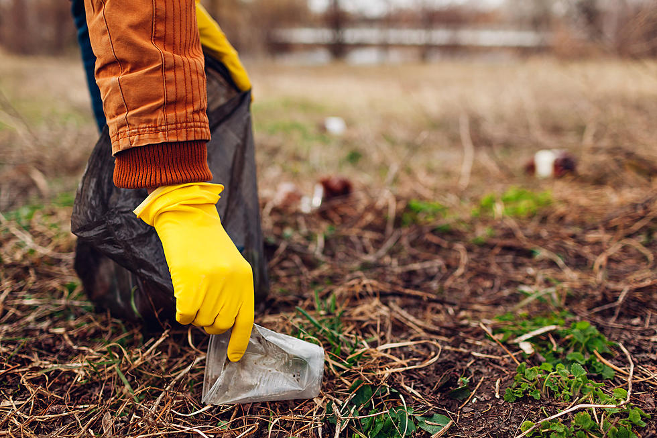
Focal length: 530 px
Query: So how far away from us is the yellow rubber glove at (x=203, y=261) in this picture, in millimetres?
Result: 551 mm.
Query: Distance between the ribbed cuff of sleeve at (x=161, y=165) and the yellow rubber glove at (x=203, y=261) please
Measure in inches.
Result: 4.2 in.
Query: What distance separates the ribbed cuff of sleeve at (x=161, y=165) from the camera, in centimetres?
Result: 54.8 cm.
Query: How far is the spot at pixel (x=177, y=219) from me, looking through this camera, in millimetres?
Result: 568 mm.
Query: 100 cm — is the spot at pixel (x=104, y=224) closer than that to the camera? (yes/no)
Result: Yes.
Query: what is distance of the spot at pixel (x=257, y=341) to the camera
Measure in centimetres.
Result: 61.4 cm.
